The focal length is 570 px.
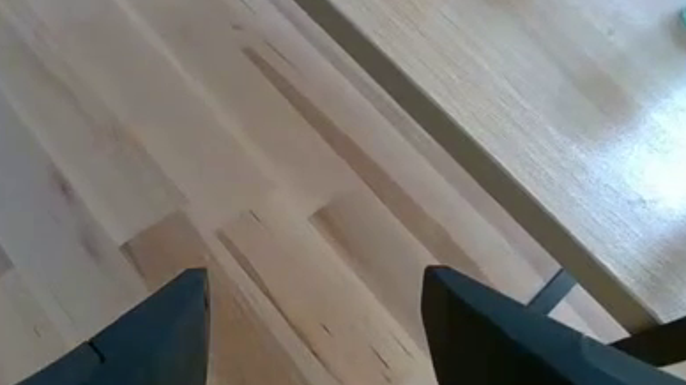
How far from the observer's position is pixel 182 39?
34.3 cm

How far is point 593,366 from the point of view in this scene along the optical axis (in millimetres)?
71

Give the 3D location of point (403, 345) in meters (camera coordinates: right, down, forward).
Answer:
(0.030, 0.077, 0.294)

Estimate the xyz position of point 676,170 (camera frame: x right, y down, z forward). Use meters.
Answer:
(0.103, -0.007, 0.192)

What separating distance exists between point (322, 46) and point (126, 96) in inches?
5.15

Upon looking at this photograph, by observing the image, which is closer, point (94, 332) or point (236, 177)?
point (94, 332)

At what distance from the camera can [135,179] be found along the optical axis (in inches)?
11.44

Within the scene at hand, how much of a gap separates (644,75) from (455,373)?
161mm

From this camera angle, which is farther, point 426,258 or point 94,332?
point 426,258

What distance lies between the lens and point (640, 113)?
20.0cm

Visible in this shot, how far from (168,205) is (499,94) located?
0.581 ft

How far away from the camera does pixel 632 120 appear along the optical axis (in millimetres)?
197

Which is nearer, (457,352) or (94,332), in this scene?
(457,352)

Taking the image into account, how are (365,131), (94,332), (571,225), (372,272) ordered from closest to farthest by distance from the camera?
(571,225) → (94,332) → (372,272) → (365,131)

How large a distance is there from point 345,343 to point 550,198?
147 mm

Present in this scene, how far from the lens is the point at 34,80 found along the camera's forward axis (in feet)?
0.984

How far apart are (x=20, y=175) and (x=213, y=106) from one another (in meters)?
0.111

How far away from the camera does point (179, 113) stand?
31.7 centimetres

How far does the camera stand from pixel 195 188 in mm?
299

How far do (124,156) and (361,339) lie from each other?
156mm

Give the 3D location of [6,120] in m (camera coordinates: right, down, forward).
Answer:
(-0.179, -0.038, 0.284)

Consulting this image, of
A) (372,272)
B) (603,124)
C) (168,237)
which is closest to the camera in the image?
(603,124)

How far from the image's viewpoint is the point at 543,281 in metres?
0.339
